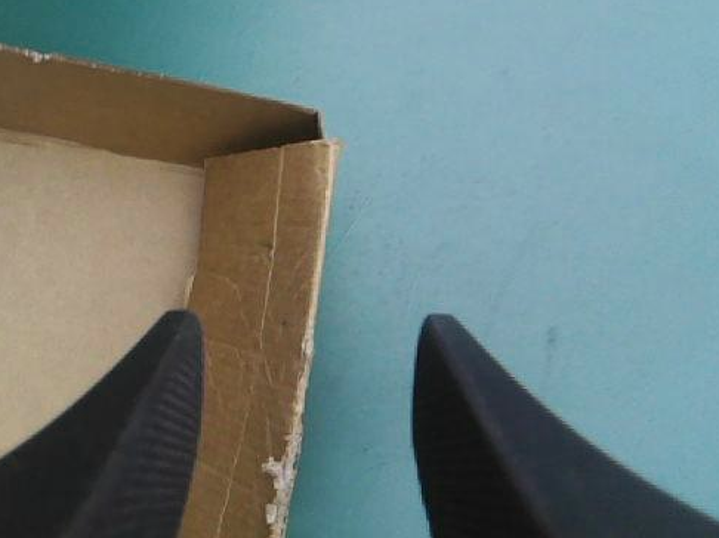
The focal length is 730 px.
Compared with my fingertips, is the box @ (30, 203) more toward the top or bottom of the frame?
top
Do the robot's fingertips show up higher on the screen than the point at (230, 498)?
yes
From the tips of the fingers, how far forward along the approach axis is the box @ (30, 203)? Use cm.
23.7
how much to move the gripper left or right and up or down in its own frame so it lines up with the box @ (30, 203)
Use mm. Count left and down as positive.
(138, 72)
